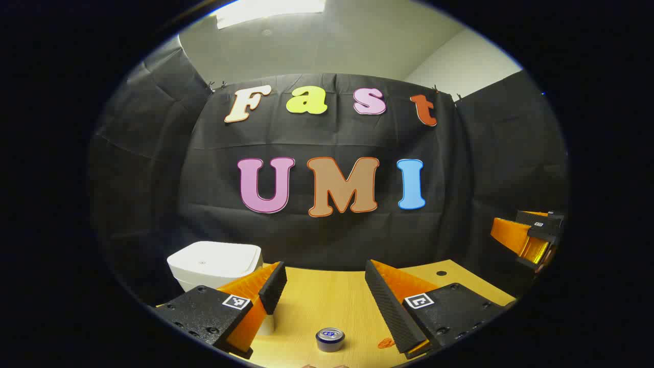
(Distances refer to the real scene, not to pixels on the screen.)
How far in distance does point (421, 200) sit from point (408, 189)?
0.323 feet

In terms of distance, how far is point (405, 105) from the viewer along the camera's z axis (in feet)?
2.409

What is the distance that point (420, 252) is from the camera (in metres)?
0.695

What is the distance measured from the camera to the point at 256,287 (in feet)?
0.278

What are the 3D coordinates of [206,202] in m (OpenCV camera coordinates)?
(-0.677, 0.110, 0.723)

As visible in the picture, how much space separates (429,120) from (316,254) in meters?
1.024

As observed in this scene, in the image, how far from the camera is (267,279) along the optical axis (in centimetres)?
10.0

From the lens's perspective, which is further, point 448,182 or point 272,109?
point 272,109

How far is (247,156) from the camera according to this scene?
0.748 metres

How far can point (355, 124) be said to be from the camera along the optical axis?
2.484 ft

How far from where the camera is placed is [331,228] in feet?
2.408

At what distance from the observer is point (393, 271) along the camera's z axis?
10.5 centimetres

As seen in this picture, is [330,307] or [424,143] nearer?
[330,307]

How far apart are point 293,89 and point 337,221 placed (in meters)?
0.865

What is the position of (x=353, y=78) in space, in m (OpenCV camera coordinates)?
(0.163, -0.727, 0.769)

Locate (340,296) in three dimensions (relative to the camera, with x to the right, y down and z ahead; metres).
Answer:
(0.048, 0.456, 0.458)

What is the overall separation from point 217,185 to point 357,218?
2.490ft

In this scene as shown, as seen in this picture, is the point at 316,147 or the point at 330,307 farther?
the point at 316,147

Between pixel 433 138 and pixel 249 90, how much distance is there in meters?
1.159

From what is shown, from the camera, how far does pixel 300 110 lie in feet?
2.526

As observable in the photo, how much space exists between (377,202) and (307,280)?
513 millimetres
